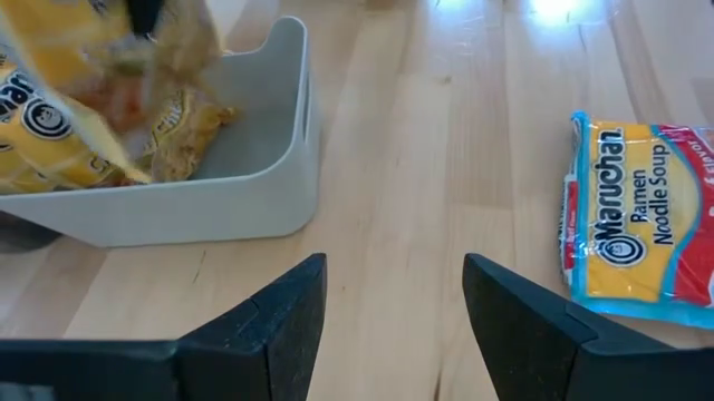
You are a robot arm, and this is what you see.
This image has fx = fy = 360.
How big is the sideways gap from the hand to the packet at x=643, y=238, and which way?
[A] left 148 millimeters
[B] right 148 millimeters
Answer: [B]
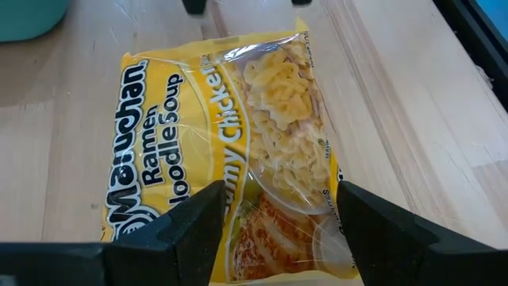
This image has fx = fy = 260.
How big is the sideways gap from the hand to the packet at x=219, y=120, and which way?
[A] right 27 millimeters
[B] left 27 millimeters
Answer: [B]
